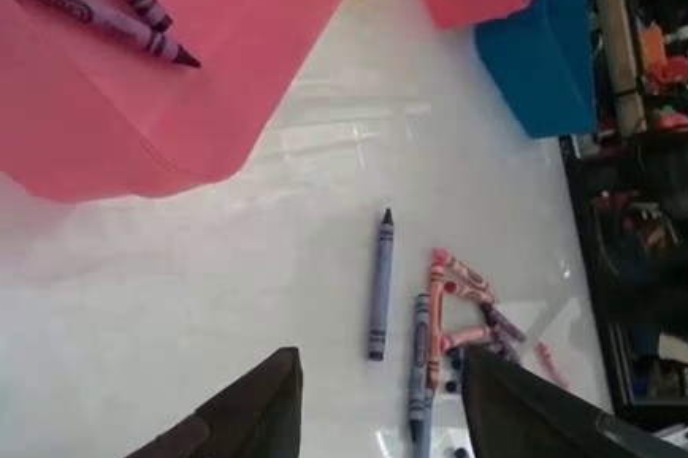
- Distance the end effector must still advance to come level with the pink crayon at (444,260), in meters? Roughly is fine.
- The pink crayon at (444,260) is 0.26 meters ahead.
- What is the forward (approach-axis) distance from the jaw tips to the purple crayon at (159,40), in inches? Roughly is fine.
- Roughly 4 inches.
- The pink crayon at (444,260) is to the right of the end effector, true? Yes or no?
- yes
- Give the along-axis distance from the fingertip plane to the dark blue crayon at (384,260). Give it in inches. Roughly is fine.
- 8 inches along the approach axis.
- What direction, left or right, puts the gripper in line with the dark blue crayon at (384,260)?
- Right, as far as I can tell.
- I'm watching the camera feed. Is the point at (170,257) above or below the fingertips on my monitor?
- The point at (170,257) appears above the fingertips in the picture.
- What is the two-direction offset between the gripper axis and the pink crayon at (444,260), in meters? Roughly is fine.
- To center the pink crayon at (444,260) on the tool axis, the gripper moves 0.07 meters to the right and 0.06 meters down.
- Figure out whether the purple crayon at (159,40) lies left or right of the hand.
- Left!
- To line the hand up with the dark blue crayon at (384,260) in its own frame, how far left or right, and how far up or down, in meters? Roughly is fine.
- The gripper should go 0.02 meters to the right and 0.04 meters down.
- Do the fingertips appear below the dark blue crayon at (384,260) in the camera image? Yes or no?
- Yes.
